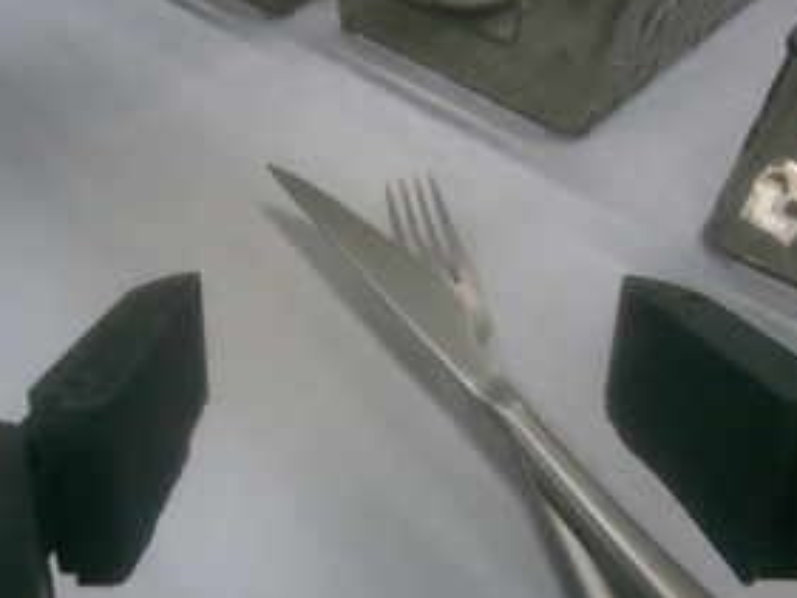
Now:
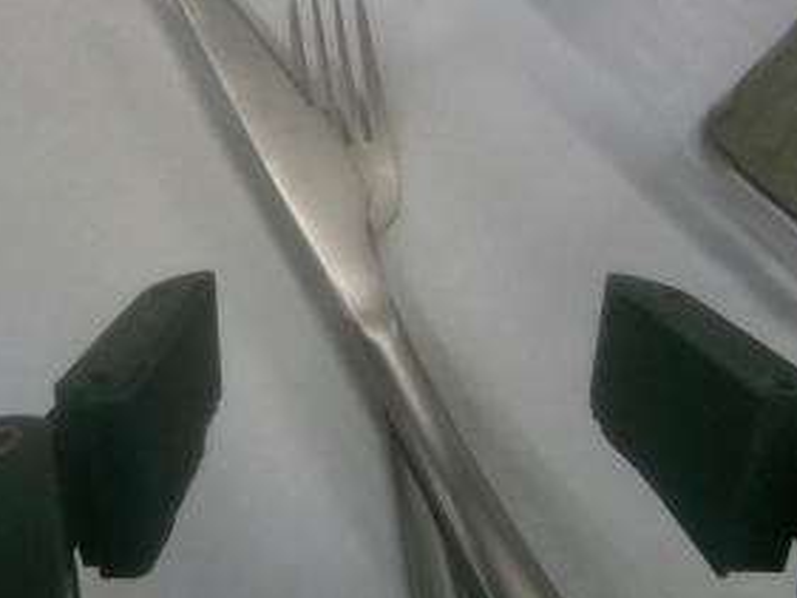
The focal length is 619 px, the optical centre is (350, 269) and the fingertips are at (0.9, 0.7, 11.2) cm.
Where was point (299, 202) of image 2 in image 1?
[419, 322]
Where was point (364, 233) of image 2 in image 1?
[473, 339]
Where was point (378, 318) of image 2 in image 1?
[502, 397]
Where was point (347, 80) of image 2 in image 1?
[434, 241]
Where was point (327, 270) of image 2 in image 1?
[452, 366]
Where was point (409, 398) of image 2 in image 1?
[544, 455]
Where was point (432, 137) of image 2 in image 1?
[502, 275]
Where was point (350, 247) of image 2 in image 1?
[465, 348]
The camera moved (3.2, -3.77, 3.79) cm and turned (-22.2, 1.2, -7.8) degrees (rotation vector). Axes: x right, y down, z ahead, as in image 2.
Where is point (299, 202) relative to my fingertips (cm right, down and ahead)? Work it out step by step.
Same point in image 1: (419, 322)
Lens distortion: small
Without the rotation = (419, 322) rotated by (22.2, -1.2, 7.8) degrees = (417, 86)
Shift in x = 417 - 299 = 118 px
Pixels from centre = 417 - 350 = 67 px
Depth = (focal length × move right - pixels from centre × move ahead) / shift = (619 × 3.2 - 67 × 3.79) / 118 = (1980.8 - 253.93) / 118 = 1726.87 / 118 = 14.6 cm
Right of the camera = (x - centre x) × depth / focal length = (299 - 350) × 14.6 / 619 = -1.2 cm
Down from the camera = (y - centre y) × depth / focal length = (202 - 269) × 14.6 / 619 = -1.6 cm
From the fingertips = (right, down, depth) - fingertips = (-1.2, -1.6, 14.6) - (0.9, 0.7, 11.2) = (-2.1, -2.3, 3.4) cm
Between the fingers? no
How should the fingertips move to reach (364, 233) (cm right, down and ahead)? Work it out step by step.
Same point in image 1: (473, 339)
Lens distortion: small
Without the rotation = (473, 339) rotated by (22.2, -1.2, 7.8) degrees = (468, 111)
Shift in y = 111 - 233 = -122 px
Pixels from centre = 111 - 269 = -158 px
Depth = (focal length × move down - pixels from centre × move ahead) / shift = (619 × (-3.77) - (-158) × 3.79) / (-122) = (-2333.63 - (-598.82)) / (-122) = -1734.81 / (-122) = 14.2 cm
Right of the camera = (x - centre x) × depth / focal length = (364 - 350) × 14.2 / 619 = 0.3 cm
Down from the camera = (y - centre y) × depth / focal length = (233 - 269) × 14.2 / 619 = -0.8 cm
From the fingertips = (right, down, depth) - fingertips = (0.3, -0.8, 14.2) - (0.9, 0.7, 11.2) = (-0.6, -1.5, 3.0) cm
Between the fingers? no
